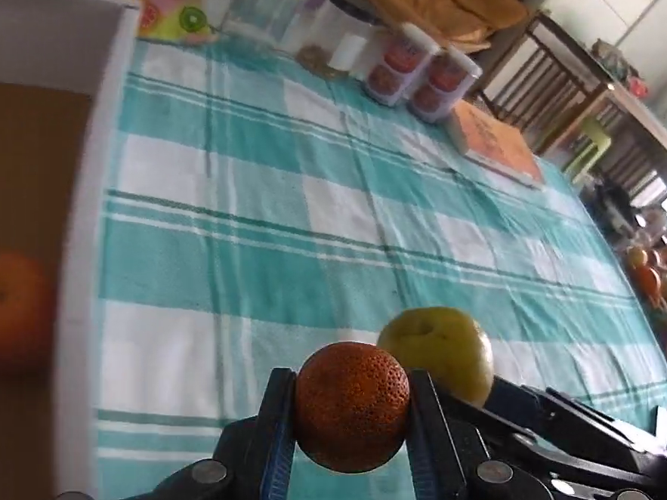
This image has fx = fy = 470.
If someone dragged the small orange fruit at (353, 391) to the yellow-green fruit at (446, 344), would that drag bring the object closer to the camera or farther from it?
farther
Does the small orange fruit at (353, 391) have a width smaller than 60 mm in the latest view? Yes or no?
yes
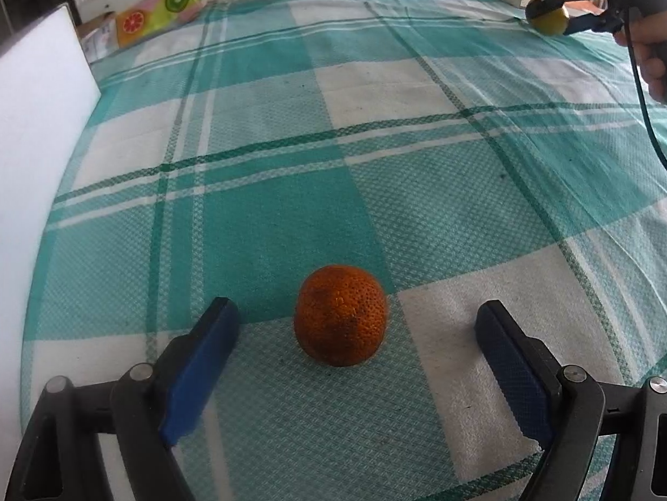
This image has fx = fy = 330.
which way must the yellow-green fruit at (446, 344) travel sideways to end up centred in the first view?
left
